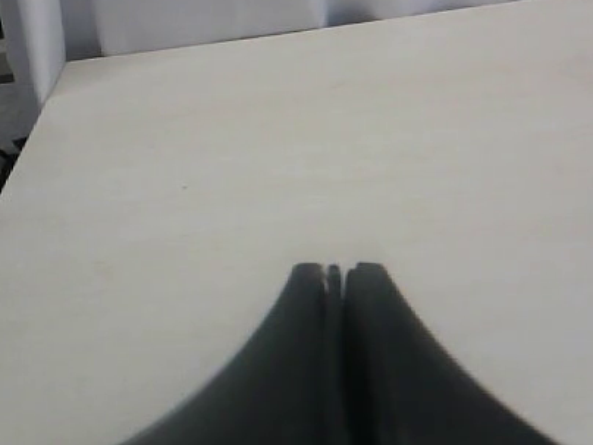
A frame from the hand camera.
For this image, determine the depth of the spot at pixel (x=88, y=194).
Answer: The camera is 19.4 inches from the spot at pixel (x=88, y=194).
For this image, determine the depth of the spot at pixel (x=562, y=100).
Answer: The camera is 19.6 inches from the spot at pixel (x=562, y=100).
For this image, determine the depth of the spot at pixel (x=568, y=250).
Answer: The camera is 15.0 inches from the spot at pixel (x=568, y=250).
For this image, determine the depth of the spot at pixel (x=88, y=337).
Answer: The camera is 15.3 inches from the spot at pixel (x=88, y=337).
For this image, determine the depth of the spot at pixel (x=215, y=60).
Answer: The camera is 24.8 inches from the spot at pixel (x=215, y=60).
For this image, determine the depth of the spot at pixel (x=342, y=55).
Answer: The camera is 23.8 inches from the spot at pixel (x=342, y=55).
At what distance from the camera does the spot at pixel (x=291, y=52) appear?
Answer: About 24.4 inches from the camera.
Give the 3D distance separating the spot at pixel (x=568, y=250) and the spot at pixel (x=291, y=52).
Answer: Approximately 12.8 inches.
